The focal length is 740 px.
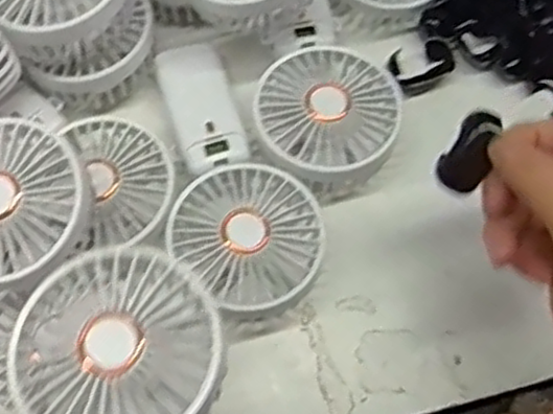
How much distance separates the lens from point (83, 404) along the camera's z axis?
28.2cm

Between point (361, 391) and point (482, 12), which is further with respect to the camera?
point (482, 12)

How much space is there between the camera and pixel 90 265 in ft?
1.025

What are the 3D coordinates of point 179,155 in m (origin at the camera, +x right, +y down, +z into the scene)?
(-0.058, -0.031, 0.440)

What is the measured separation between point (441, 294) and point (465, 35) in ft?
0.598

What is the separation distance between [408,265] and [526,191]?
0.120 m

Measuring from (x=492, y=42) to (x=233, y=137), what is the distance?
0.630ft

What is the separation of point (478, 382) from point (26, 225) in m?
0.262

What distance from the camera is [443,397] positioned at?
421mm

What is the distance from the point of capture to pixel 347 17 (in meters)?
0.505

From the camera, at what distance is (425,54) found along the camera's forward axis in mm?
490

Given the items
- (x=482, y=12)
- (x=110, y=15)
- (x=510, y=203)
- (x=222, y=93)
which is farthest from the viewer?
(x=482, y=12)

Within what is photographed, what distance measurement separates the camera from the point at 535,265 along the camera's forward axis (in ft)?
1.169

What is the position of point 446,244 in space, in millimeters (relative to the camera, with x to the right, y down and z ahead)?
(101, 22, 449)

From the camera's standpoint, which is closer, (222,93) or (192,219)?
(192,219)

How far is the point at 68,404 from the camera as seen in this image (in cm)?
28.3

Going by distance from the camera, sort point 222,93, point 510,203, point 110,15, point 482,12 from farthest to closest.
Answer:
point 482,12 → point 222,93 → point 110,15 → point 510,203

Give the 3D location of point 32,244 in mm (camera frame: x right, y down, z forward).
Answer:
(-129, 20, 383)

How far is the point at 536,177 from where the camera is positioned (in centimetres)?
33.7

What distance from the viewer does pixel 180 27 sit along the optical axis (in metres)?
0.500

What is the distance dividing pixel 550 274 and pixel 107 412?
21.0cm

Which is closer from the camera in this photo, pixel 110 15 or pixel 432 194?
pixel 110 15

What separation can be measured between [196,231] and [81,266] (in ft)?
0.333
